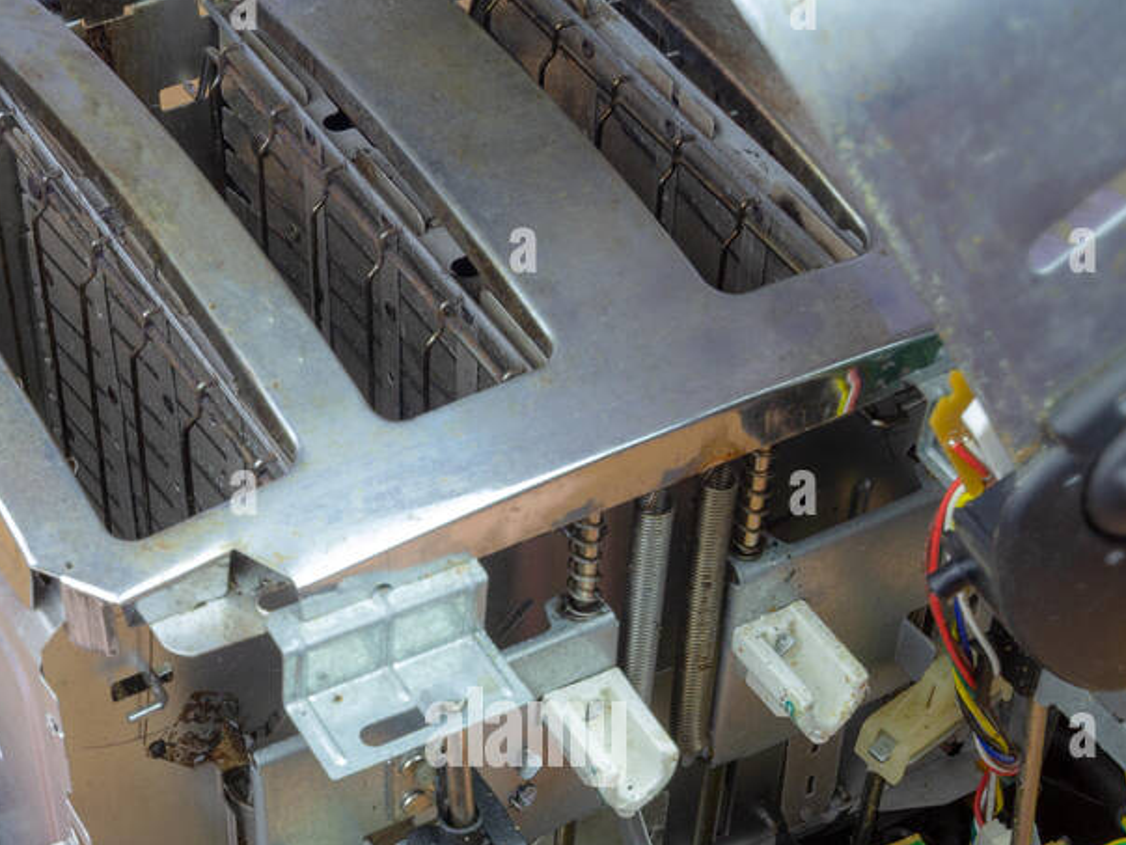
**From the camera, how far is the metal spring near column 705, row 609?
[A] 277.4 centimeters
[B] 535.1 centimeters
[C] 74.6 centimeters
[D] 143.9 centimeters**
[C]

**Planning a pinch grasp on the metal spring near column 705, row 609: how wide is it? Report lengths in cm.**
0.7 centimeters

